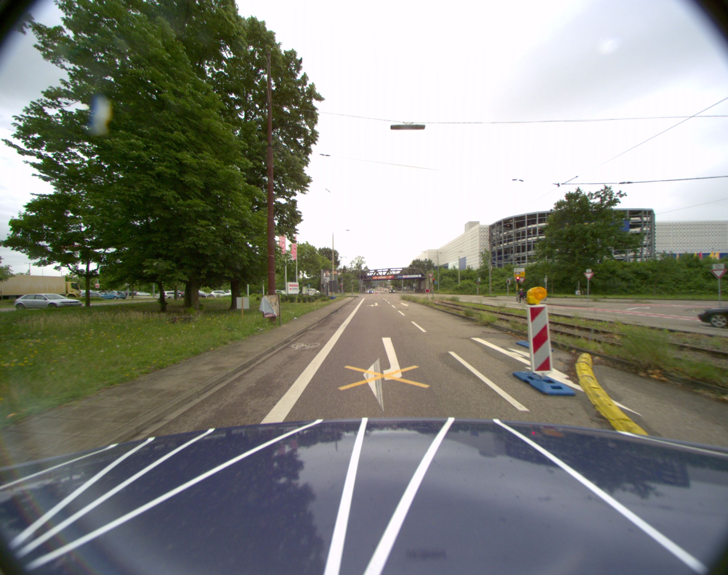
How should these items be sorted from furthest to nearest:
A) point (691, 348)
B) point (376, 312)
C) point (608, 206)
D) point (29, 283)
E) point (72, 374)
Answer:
1. point (608, 206)
2. point (29, 283)
3. point (376, 312)
4. point (691, 348)
5. point (72, 374)

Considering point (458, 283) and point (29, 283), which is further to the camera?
point (458, 283)

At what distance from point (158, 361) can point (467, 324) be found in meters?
11.0

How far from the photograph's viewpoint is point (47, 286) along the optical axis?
33784mm

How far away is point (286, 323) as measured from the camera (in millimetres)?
11562

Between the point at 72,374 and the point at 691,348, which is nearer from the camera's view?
the point at 72,374

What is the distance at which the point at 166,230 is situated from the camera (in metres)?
13.2

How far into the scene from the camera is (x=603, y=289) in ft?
166

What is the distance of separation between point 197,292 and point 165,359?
10.5m

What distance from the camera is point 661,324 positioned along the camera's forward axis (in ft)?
38.8

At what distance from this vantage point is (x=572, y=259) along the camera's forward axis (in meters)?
54.2

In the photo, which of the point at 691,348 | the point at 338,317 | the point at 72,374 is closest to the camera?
the point at 72,374

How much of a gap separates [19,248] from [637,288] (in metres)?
80.7

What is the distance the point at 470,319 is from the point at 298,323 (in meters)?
8.36

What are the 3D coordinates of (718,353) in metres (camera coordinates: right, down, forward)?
(9.09, 1.63, 6.59)

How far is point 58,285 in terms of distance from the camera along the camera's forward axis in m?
35.1

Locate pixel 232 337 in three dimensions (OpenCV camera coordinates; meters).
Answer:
(-4.04, 1.44, 7.77)

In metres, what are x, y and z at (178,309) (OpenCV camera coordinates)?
(-15.65, 1.57, 21.41)

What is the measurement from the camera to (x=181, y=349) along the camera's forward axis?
6052 millimetres

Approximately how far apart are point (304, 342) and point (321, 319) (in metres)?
5.67

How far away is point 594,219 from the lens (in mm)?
50623

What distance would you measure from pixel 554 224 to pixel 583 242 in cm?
979

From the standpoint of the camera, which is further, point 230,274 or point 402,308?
point 402,308
